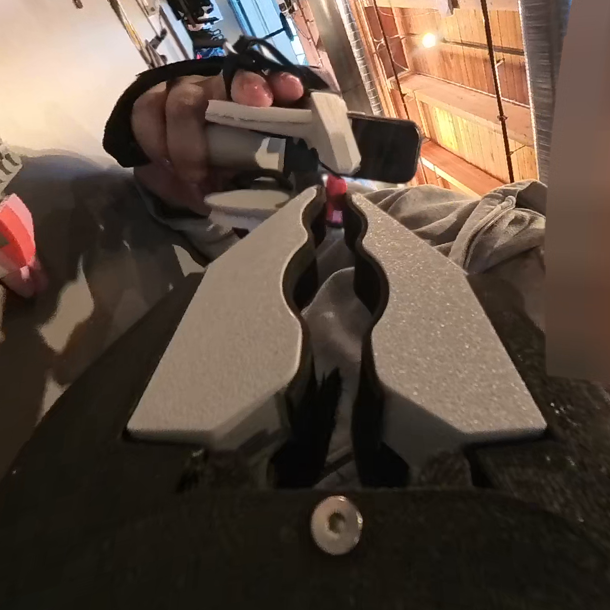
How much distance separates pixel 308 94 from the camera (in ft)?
0.608

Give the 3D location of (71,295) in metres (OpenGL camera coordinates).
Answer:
(-0.083, 0.006, -0.164)

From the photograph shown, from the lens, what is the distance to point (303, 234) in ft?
0.346

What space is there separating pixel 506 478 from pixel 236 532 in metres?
0.036

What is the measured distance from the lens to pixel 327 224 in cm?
13.7

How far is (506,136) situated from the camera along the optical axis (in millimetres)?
3807

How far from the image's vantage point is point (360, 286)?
11.1 centimetres

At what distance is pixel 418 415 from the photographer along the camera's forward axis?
70mm

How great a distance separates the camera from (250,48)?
0.194 m

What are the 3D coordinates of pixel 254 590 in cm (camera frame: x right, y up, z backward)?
(-0.5, -2.9, -5.1)

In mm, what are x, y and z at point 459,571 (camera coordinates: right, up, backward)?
(18, -28, -51)

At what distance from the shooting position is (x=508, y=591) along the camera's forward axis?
0.049m

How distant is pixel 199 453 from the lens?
6.8cm
